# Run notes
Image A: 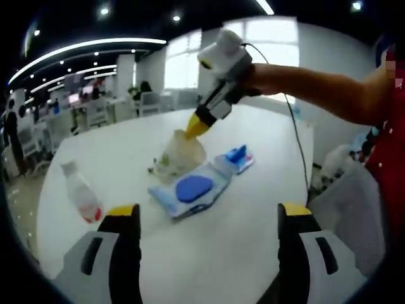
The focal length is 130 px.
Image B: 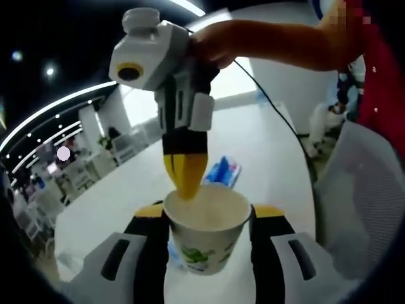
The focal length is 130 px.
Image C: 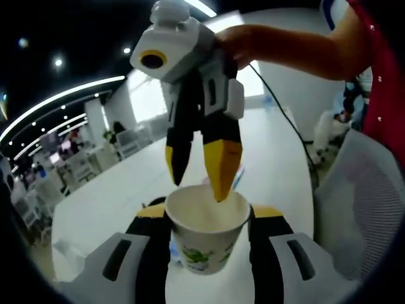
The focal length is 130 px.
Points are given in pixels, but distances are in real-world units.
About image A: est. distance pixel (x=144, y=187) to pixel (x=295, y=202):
42.3 centimeters
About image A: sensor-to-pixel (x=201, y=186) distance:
34.3 centimeters
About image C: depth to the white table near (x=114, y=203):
41.8 centimeters
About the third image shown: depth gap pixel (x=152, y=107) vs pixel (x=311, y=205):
327.5 centimeters
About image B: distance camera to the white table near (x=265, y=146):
55.9 centimeters
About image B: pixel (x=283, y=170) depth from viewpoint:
37.6 centimeters
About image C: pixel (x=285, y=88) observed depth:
178.3 centimeters
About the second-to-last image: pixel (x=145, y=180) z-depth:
57.4 centimeters
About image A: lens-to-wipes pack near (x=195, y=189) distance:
33.0 centimeters
